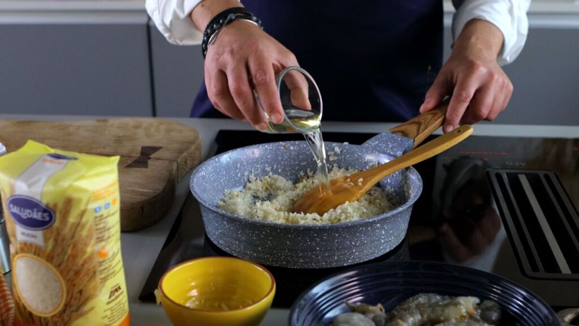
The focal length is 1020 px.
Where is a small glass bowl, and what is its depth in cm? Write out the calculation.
Pixel: (296, 102)
Opposite edges: (294, 132), (298, 67)
Size in the image = sqrt((298 - 294)^2 + (132 - 67)^2) = 65 px
Real size ≈ 8.2 cm
Depth = focal length * real size / size in the image = 1020 * 8.2 / 65 = 128.7 cm
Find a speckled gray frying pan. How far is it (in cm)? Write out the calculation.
Pixel: (310, 236)
Opposite edges: (204, 219), (421, 181)
Size in the image = sqrt((421 - 204)^2 + (219 - 181)^2) = 220 px
Real size ≈ 26.0 cm
Depth = focal length * real size / size in the image = 1020 * 26.0 / 220 = 120.5 cm
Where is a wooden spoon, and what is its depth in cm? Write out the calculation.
Pixel: (372, 175)
Opposite edges: (296, 211), (472, 128)
Size in the image = sqrt((472 - 296)^2 + (211 - 128)^2) = 195 px
Real size ≈ 24.6 cm
Depth = focal length * real size / size in the image = 1020 * 24.6 / 195 = 128.7 cm
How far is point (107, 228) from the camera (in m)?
0.956
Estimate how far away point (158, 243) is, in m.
1.261
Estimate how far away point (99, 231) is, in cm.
95.2
